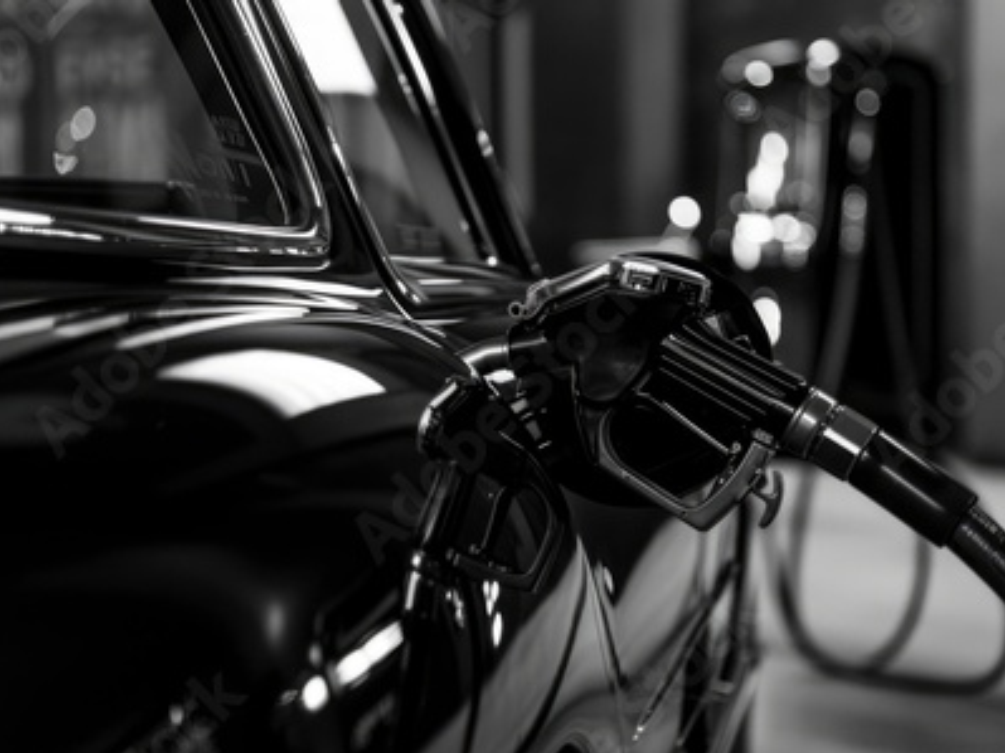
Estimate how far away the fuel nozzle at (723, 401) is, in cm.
66.3
